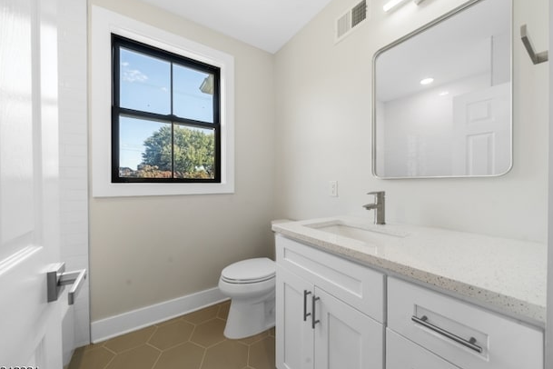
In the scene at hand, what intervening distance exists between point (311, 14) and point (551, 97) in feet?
6.64

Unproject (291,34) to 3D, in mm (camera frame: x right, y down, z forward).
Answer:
(140, -1410, 2112)

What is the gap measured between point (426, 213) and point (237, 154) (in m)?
1.65

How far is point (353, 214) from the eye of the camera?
60.8 inches

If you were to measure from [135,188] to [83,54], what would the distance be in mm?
971

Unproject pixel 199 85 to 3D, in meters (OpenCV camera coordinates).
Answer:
(-0.73, -0.94, 2.15)

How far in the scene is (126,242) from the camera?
68.2 inches

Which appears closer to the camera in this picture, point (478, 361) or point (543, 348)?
point (543, 348)

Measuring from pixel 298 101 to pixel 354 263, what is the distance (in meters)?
1.66

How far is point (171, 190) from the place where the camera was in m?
1.89

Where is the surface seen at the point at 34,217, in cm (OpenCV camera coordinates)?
(-51, 7, 48)

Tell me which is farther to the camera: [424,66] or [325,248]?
[424,66]

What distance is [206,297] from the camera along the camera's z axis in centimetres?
204

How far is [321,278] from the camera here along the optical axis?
0.94m

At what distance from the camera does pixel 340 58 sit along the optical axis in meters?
1.64

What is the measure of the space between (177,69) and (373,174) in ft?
6.22

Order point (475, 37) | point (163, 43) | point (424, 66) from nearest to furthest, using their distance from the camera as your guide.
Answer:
1. point (475, 37)
2. point (424, 66)
3. point (163, 43)

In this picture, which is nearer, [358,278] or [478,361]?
[478,361]

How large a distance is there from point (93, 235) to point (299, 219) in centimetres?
158

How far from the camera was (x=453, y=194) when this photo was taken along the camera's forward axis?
3.51ft

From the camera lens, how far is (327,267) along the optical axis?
91cm

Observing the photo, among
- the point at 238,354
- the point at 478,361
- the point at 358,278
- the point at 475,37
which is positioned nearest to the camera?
the point at 478,361

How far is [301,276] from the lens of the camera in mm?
1044
